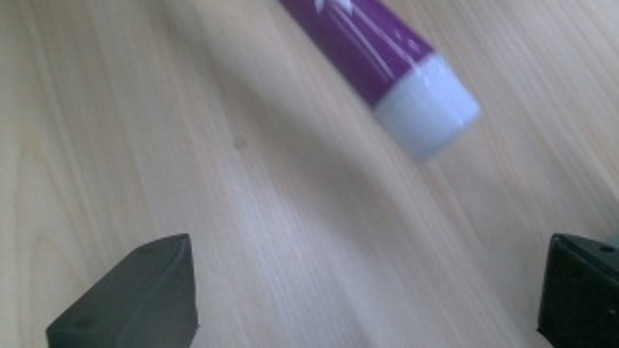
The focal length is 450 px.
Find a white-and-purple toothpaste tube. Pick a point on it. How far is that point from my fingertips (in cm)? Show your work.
Where the fingertips would meet: at (362, 257), depth ≈ 11.2 cm
White-and-purple toothpaste tube: at (399, 73), depth ≈ 13.7 cm
Forward = object depth - fingertip depth = 13.7 - 11.2 = 2.5 cm
Right of the fingertips ≈ 1.3 cm
Down from the fingertips ≈ -5.4 cm
Distance = √(forward² + right² + down²) = √(2.5² + 1.3² + (-5.4)²) = 6.1 cm
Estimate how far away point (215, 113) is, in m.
0.197
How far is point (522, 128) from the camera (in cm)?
22.1
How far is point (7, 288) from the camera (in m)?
0.154
